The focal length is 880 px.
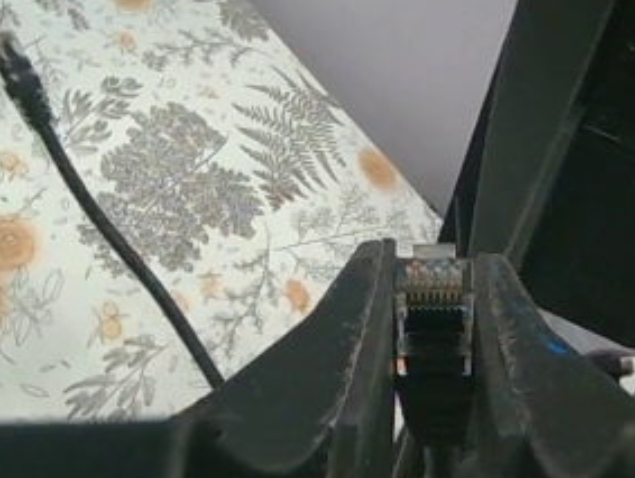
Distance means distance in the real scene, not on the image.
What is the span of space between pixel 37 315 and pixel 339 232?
246mm

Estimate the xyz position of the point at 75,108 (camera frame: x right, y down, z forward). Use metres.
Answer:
(-0.142, -0.078, 0.543)

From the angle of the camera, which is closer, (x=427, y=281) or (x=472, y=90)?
(x=427, y=281)

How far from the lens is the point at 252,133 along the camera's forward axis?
25.17 inches

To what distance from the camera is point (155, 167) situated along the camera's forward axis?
562 millimetres

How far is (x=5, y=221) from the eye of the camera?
47.4 centimetres

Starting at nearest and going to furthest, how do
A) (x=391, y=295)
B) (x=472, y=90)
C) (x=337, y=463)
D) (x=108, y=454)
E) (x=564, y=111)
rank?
1. (x=108, y=454)
2. (x=337, y=463)
3. (x=391, y=295)
4. (x=564, y=111)
5. (x=472, y=90)

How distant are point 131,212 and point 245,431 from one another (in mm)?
465

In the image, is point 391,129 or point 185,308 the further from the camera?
point 391,129

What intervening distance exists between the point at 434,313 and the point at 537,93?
69mm

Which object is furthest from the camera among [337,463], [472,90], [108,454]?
[472,90]

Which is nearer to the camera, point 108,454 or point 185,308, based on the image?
point 108,454

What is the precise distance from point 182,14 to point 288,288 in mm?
226

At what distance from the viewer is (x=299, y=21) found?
0.753 metres

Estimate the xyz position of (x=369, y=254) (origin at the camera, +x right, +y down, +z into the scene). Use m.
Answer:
(0.008, 0.002, 0.140)

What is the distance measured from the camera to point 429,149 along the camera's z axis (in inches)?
29.96

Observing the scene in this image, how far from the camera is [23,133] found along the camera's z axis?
1.672 feet

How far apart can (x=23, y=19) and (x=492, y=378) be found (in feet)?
1.712

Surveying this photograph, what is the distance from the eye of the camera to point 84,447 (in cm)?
3.5

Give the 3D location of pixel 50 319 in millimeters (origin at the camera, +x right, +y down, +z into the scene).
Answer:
(-130, 39, 461)

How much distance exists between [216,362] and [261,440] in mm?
445

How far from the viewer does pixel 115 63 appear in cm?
58.4

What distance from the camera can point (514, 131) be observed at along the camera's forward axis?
179 millimetres
